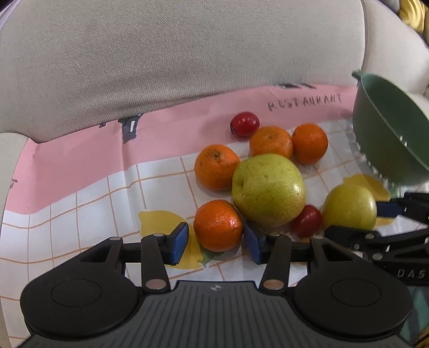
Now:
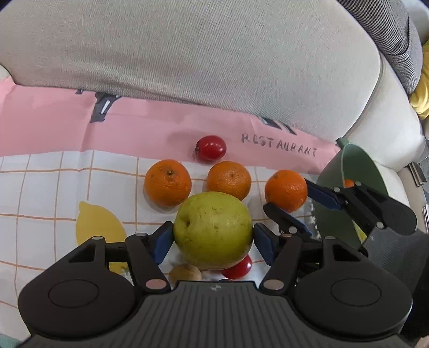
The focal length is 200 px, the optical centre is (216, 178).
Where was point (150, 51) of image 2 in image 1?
[152, 64]
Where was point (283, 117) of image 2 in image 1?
[298, 78]
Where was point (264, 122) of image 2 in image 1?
[283, 87]
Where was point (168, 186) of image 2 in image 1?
[218, 166]
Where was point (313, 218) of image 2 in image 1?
[363, 156]
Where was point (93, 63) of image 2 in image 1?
[105, 95]
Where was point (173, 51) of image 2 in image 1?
[173, 56]
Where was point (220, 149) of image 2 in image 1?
[253, 122]
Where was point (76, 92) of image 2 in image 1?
[100, 126]
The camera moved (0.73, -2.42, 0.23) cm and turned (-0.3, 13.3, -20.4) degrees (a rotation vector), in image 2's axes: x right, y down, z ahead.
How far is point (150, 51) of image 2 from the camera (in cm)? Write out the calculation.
In image 1: (152, 64)
Lens distortion: too large to triangulate
Depth by eye: about 21.8 cm
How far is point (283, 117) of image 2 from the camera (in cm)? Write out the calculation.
In image 1: (298, 78)
Lens distortion: too large to triangulate
Depth by eye: about 35.8 cm
